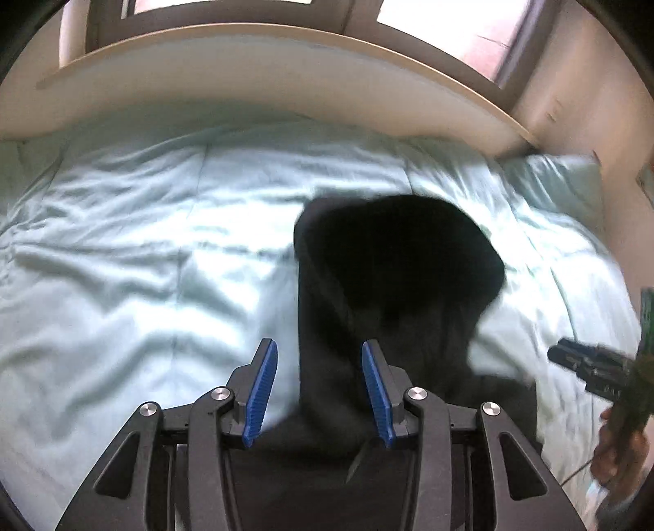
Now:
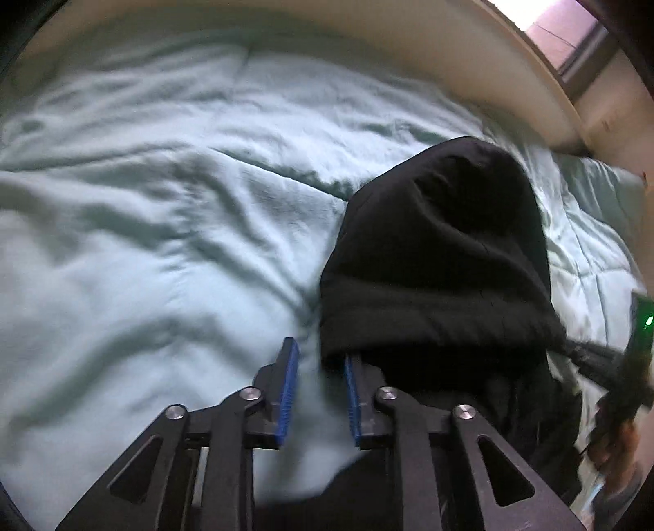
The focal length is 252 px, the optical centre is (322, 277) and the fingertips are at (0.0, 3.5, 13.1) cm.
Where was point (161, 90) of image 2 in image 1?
[151, 193]
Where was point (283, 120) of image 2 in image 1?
[232, 209]
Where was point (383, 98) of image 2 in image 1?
[305, 170]
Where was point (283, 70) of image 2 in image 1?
[230, 164]
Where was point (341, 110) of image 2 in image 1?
[273, 191]
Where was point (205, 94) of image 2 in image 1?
[180, 195]
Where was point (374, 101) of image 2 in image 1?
[297, 175]
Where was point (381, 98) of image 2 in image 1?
[304, 171]
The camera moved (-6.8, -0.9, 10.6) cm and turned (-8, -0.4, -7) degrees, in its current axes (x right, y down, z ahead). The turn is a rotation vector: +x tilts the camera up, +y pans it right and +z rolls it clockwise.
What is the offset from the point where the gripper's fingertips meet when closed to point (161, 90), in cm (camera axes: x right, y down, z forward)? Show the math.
Same point in image 1: (151, 193)
Lens distortion: too large to triangulate
Estimated depth ≈ 14.1 cm
Right of the camera ≈ -14.3 cm
Down from the camera ≈ -16.7 cm
From the fingertips = (right, down, depth) - fingertips = (-14.3, -16.7, 14.1) - (0.0, 3.5, 13.1) = (-14.3, -20.2, 1.0) cm
If I closed now, would that point be between the fingertips? no
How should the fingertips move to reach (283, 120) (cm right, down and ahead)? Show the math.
Same point in image 1: (232, 209)
Lens distortion: too large to triangulate
Estimated depth ≈ 17.1 cm
Right of the camera ≈ -3.1 cm
Down from the camera ≈ -12.5 cm
From the fingertips = (right, down, depth) - fingertips = (-3.1, -12.5, 17.1) - (0.0, 3.5, 13.1) = (-3.1, -16.0, 4.0) cm
If I closed now, would that point be between the fingertips? no
